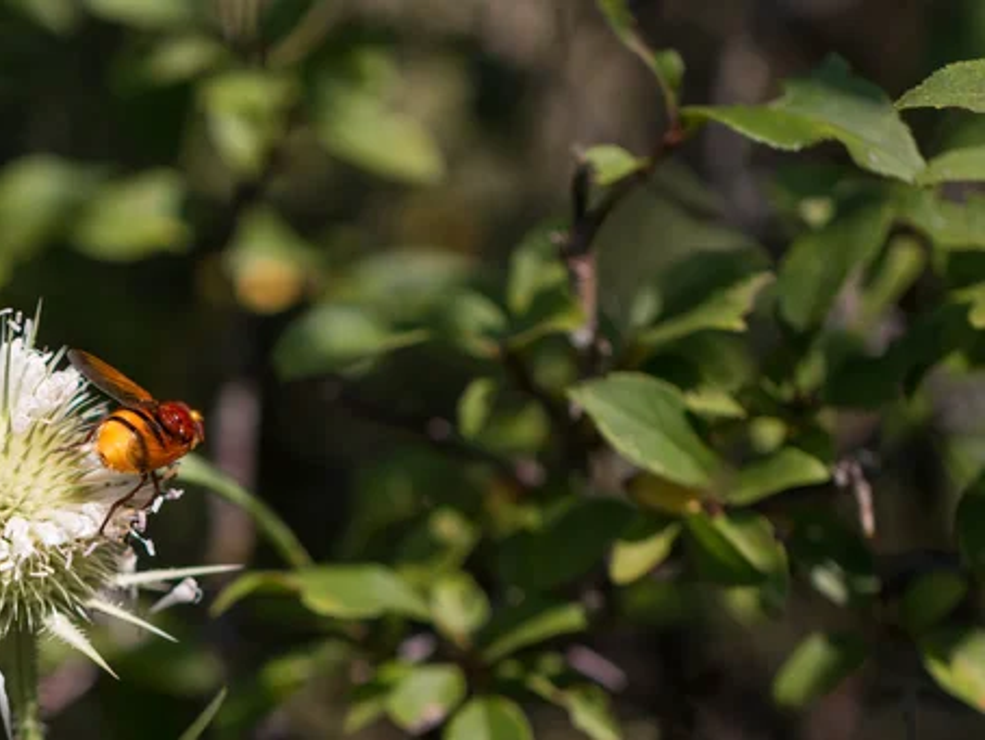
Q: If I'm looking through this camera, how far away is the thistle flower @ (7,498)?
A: about 22.7 cm
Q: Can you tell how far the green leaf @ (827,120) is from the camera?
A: about 22.2 cm
